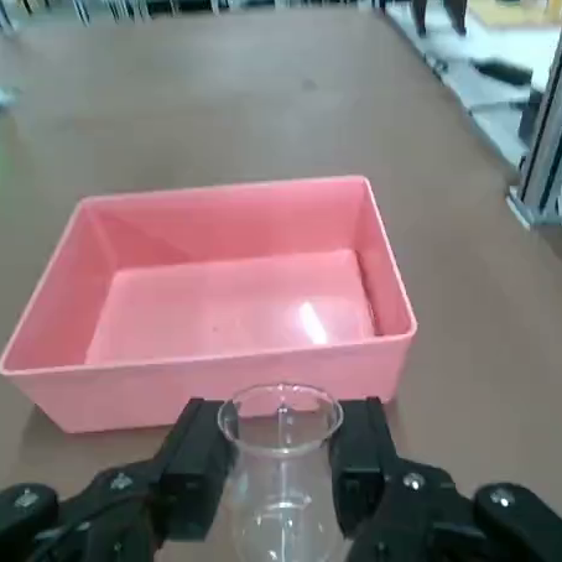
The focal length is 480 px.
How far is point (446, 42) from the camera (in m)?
1.21
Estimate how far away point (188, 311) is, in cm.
53.3
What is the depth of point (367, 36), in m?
1.28
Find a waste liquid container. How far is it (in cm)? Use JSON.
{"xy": [219, 296], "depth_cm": 54.8}
